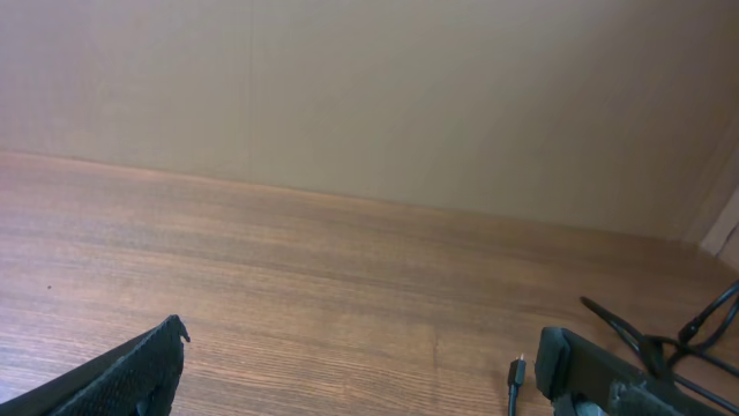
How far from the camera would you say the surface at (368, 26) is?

It's 21.0 in away.

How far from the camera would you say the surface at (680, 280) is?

It's 20.5 in away.

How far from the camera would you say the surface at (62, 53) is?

It's 22.7 in away.

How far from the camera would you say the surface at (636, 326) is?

It's 16.3 in away.

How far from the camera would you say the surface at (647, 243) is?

It's 24.3 in away.

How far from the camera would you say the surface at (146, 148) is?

It's 25.0 in away.

